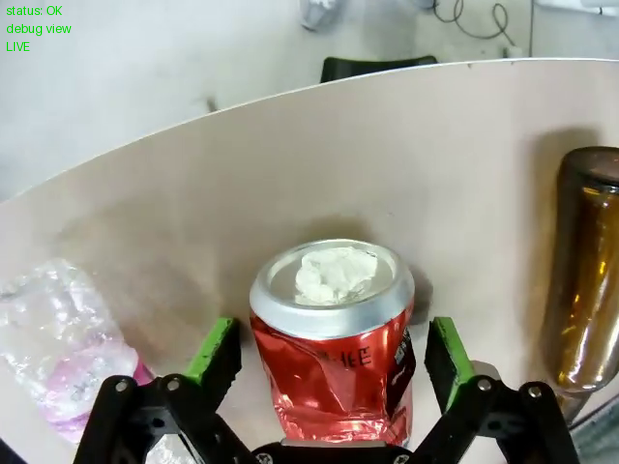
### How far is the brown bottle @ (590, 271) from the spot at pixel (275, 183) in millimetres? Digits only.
123

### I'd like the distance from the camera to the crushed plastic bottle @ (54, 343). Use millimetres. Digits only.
99

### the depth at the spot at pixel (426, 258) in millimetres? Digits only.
135

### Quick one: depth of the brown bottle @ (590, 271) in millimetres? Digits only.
102

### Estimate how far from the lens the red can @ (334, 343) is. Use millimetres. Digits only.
97

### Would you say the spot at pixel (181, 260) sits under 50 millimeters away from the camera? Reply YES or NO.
NO

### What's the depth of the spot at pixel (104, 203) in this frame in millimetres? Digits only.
116

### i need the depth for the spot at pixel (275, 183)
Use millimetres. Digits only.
118

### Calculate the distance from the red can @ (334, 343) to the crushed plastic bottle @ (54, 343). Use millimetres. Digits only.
100

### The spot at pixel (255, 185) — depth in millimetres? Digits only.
118

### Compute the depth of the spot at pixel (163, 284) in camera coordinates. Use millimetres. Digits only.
133

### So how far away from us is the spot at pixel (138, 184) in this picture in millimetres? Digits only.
115

